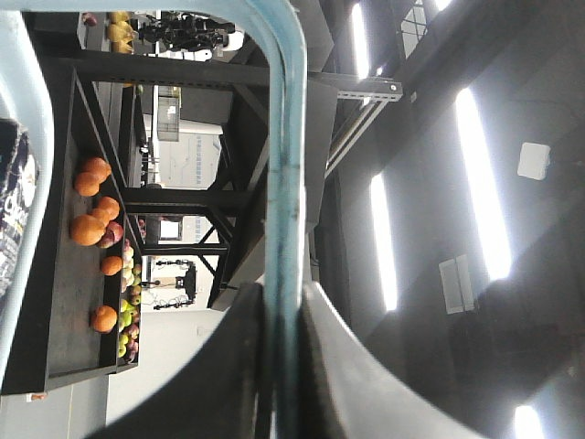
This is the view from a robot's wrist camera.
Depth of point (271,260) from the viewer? 4.0 inches.
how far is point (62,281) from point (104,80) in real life 21.8 inches.
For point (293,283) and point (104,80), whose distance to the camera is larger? Point (104,80).
